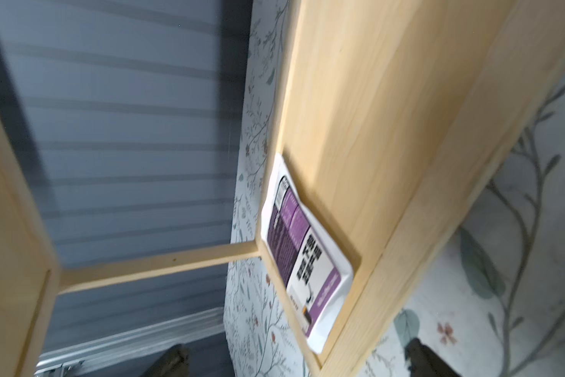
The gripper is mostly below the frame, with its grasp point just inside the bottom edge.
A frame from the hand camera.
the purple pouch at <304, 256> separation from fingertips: 11 cm
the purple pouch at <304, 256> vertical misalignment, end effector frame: down by 3 cm
